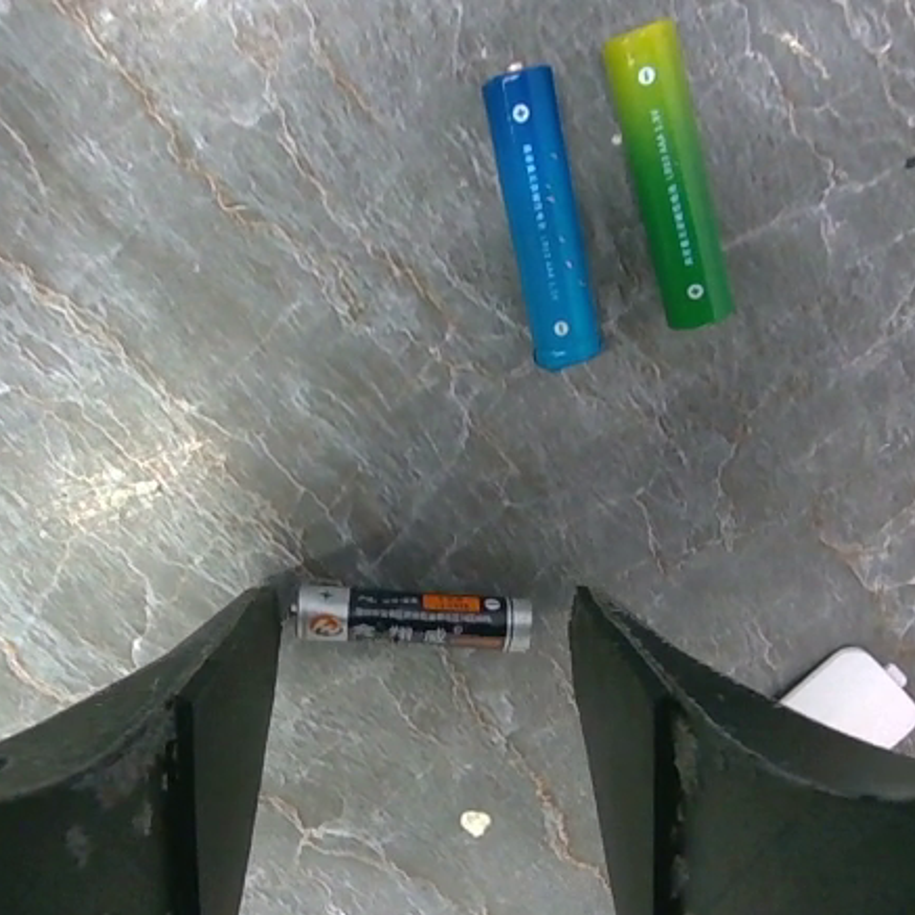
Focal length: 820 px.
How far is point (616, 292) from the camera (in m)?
0.13
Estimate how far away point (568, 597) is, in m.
0.15
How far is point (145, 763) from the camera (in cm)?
7.8
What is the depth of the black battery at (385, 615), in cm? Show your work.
True span ≈ 4.4 cm
Edge pixels: (290, 610), (530, 625)
Apparent span = sqrt((530 - 290)^2 + (625 - 610)^2) = 240 px
Depth = focal length * true span / apparent span = 820 * 4.4 / 240 = 15.0 cm
